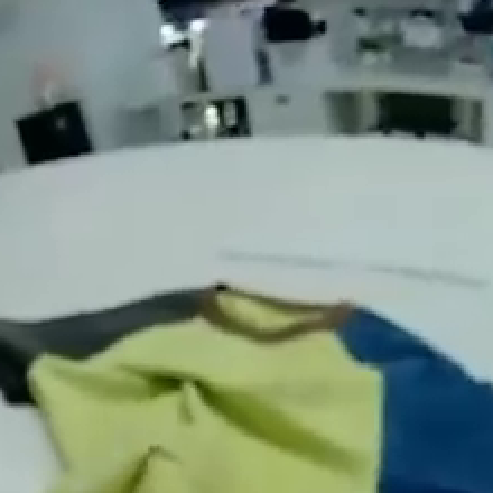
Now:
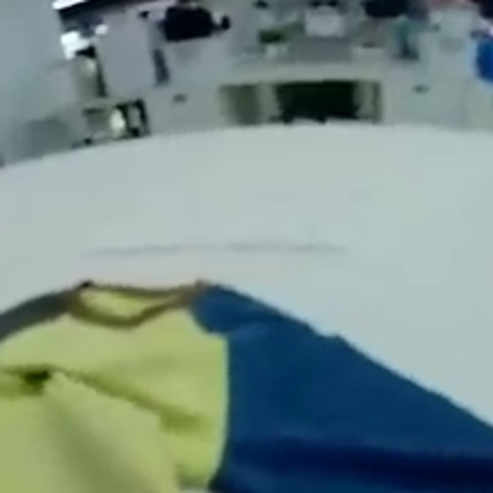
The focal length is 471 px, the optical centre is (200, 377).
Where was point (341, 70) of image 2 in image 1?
[441, 85]
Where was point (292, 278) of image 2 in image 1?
[432, 309]
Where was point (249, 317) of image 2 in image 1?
[401, 349]
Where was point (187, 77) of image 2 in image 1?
[290, 79]
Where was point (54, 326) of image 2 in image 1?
[186, 328]
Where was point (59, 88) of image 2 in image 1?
[159, 79]
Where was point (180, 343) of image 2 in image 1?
[330, 369]
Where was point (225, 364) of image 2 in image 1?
[380, 399]
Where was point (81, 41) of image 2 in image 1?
[176, 34]
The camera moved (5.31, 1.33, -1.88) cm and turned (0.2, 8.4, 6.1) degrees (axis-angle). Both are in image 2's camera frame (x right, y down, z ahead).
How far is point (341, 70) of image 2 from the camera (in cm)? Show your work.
Same point in image 1: (441, 85)
Lens distortion: too large to triangulate
Depth ~ 185.9 cm
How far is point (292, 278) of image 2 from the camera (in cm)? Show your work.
Same point in image 1: (432, 309)
Lens distortion: too large to triangulate
Depth ~ 41.1 cm
